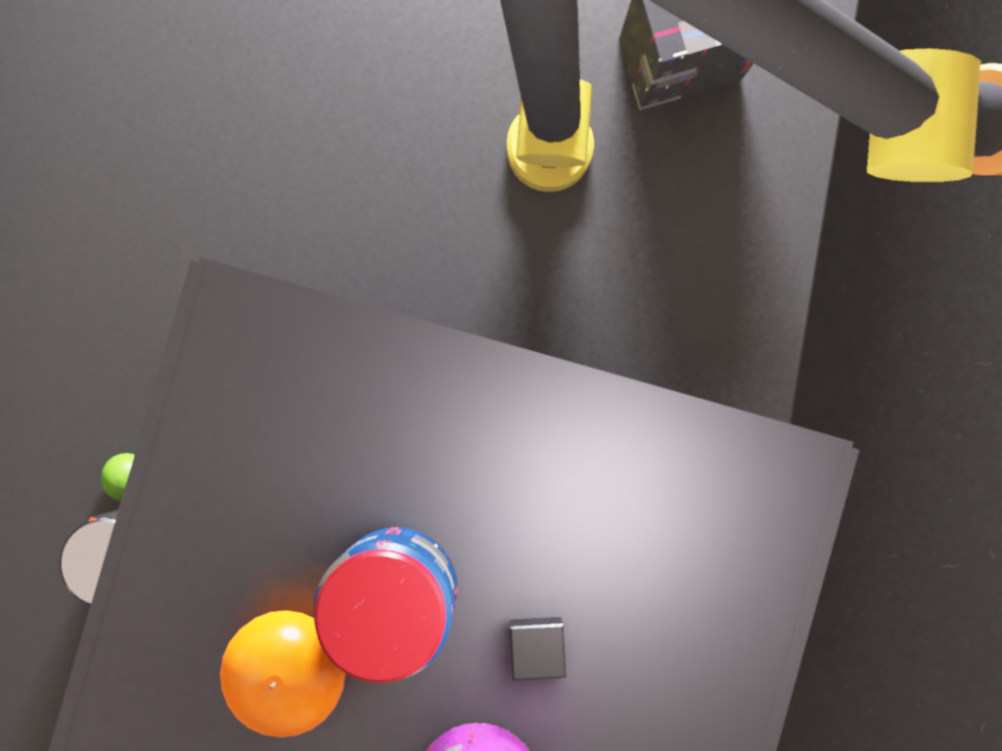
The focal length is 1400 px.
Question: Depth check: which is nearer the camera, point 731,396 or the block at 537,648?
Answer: The block at 537,648, it seems.

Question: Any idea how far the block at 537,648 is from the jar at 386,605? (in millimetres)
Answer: Straight line: 127mm.

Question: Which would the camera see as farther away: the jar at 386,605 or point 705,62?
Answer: The farther one is point 705,62.

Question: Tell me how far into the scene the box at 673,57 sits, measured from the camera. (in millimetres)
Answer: 1112mm from the camera.

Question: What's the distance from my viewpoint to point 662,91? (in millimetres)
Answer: Estimated at 1230mm.

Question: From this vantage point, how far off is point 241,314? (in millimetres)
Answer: Close to 835mm.

